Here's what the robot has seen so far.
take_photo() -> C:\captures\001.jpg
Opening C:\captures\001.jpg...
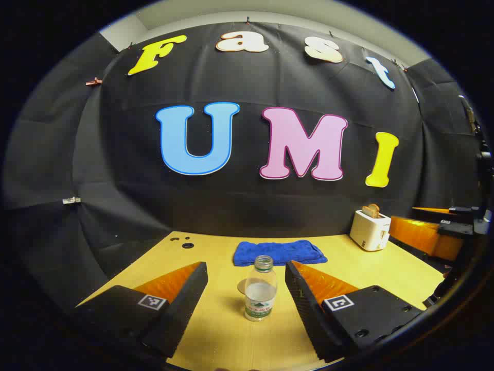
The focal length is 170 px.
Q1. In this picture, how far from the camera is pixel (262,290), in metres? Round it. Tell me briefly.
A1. Maybe 0.23 m.

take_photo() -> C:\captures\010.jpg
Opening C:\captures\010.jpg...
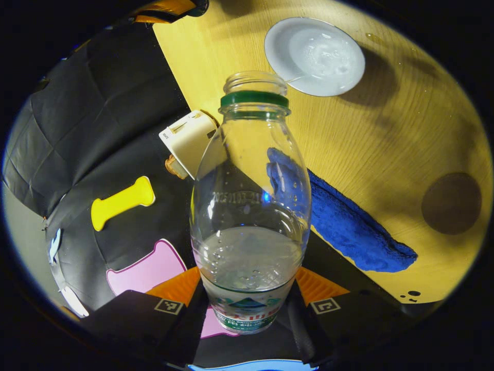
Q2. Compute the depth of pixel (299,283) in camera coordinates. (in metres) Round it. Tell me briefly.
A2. Close to 0.09 m.

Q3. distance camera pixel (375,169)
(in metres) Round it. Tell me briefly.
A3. Pixel (375,169) sits about 0.17 m away.

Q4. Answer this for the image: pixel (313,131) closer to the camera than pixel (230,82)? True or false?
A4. false

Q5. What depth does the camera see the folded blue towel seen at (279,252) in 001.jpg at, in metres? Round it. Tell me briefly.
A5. 0.54 m, roughly.

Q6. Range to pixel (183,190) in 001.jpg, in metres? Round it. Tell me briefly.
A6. Roughly 0.62 m.

